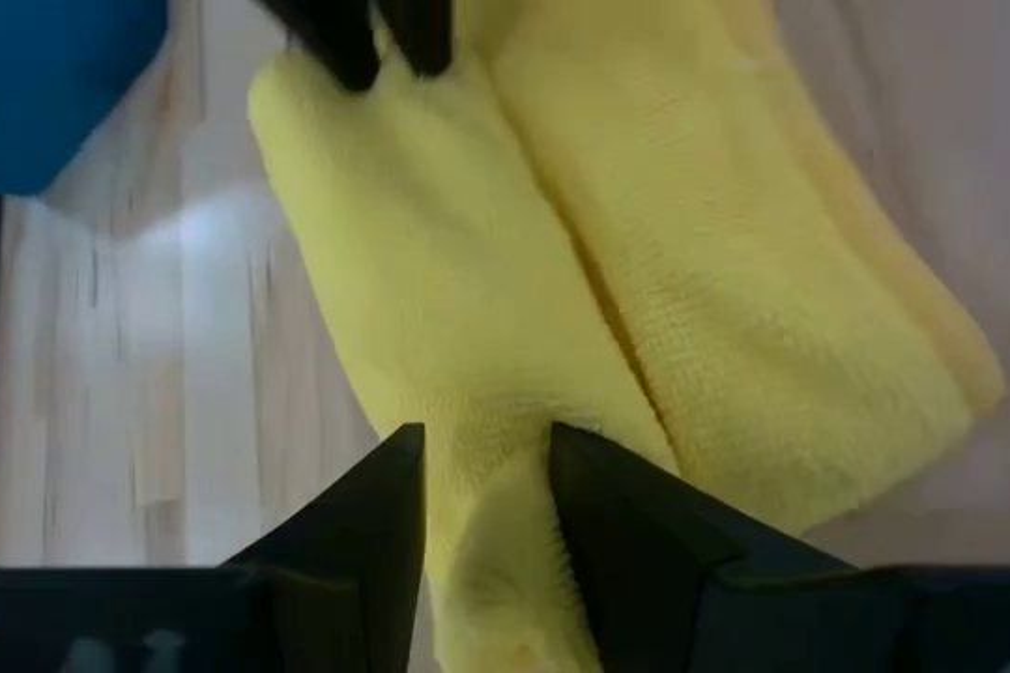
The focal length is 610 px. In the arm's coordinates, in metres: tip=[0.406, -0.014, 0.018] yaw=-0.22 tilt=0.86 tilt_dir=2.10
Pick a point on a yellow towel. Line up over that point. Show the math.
Yellow towel: at (492, 533)
Going straight down, the gripper lands at: (486, 448)
Offset right in the picture ~ 0.004 m
Offset up in the picture ~ -0.014 m
Picture right, in the arm's axes = (cos(yaw), sin(yaw)) = (cos(-0.22), sin(-0.22)) = (0.976, -0.218)
Picture up, in the arm's axes = (-sin(yaw), cos(yaw)) = (0.218, 0.976)
Move = offset right * picture right + offset up * picture up = 0.004 * (0.976, -0.218) + (-0.014) * (0.218, 0.976) = (0.001, -0.015) m
Goal = tip + move = (0.406, -0.014) + (0.001, -0.015) = (0.407, -0.029) m
Distance to move = sqrt(0.001**2 + (-0.015)**2) = 0.015 m
Lined up before the move (within 0.02 m)? 0.015 < 0.02, so yes
